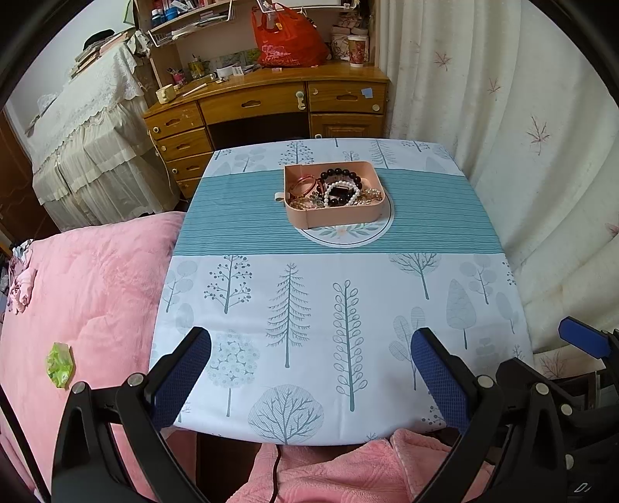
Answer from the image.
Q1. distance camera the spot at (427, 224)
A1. 41.2 cm.

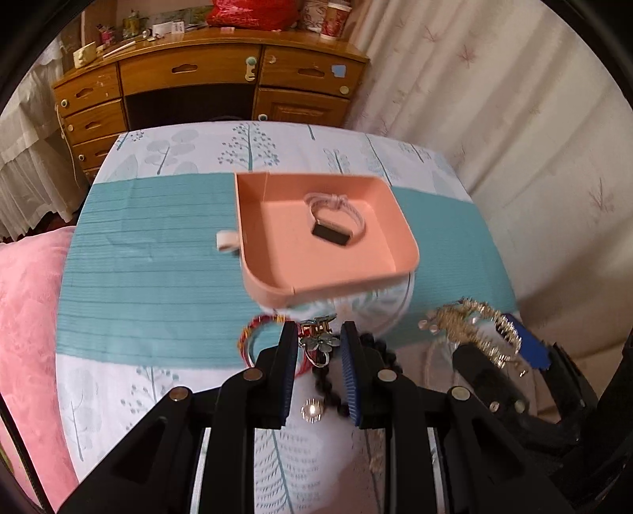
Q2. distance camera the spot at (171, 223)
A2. 23.5 cm.

